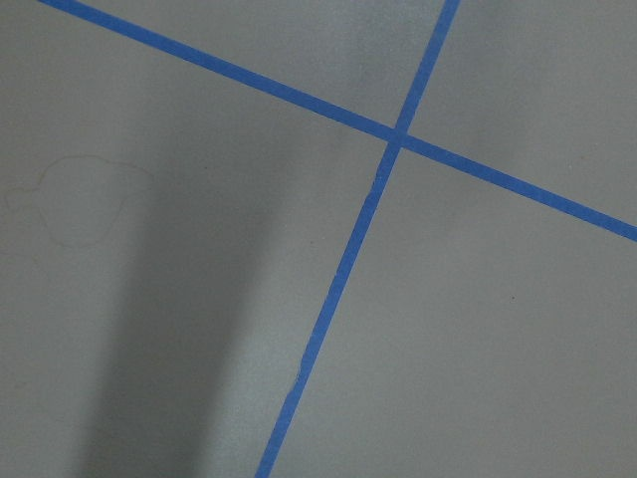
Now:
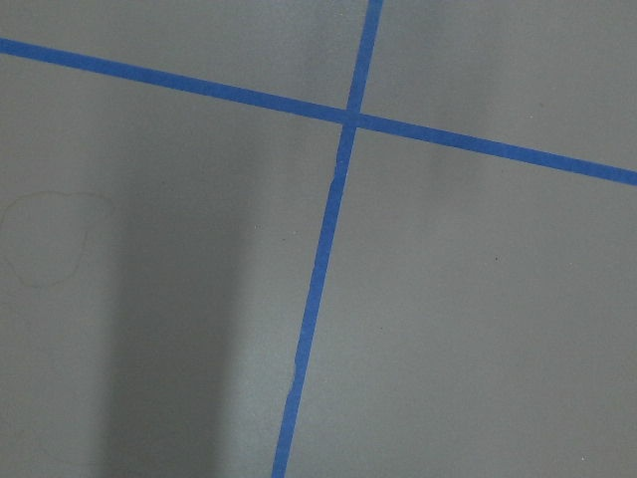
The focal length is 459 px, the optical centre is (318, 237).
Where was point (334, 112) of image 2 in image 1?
[382, 128]
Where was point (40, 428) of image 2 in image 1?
[41, 384]
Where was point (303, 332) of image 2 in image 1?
[313, 335]
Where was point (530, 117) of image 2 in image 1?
[569, 166]
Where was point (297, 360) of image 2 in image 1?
[302, 362]
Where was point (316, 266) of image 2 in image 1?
[337, 273]
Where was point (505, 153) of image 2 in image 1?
[538, 197]
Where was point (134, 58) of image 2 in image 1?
[200, 43]
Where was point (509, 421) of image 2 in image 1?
[496, 457]
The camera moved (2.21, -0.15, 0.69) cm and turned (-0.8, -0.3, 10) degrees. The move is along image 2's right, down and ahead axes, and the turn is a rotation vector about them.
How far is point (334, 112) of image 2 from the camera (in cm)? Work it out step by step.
Match in image 1: (382, 128)
Lens distortion: small
With the camera's turn undone = (382, 128) rotated by (0.8, 0.3, -10) degrees = (364, 111)
Disparity in x = 364 − 334 = 30 px
Pixels from centre = 364 − 318 = 46 px
Depth = (focal length × move right − pixels from centre × move ahead) ÷ disparity = (459 × 2.21 − 46 × 0.69) ÷ 30 = (1014.39 − 31.74) ÷ 30 = 982.65 ÷ 30 = 32.8 cm
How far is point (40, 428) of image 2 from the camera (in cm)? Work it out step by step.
Match in image 1: (41, 384)
Lens distortion: small
With the camera's turn undone = (41, 384) rotated by (0.8, 0.3, -10) degrees = (75, 422)
Disparity in x = 75 − 40 = 35 px
Pixels from centre = 75 − 318 = -243 px
Depth = (focal length × move right − pixels from centre × move ahead) ÷ disparity = (459 × 2.21 − (-243) × 0.69) ÷ 35 = (1014.39 − (-167.67)) ÷ 35 = 1182.06 ÷ 35 = 33.8 cm
